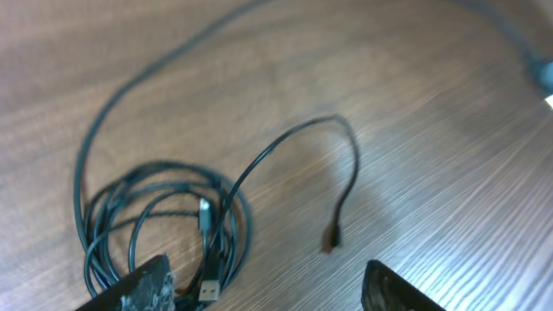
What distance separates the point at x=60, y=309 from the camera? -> ~19.6 cm
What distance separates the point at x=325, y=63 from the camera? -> ~35.1 cm
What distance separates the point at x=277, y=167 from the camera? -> ~28.8 cm
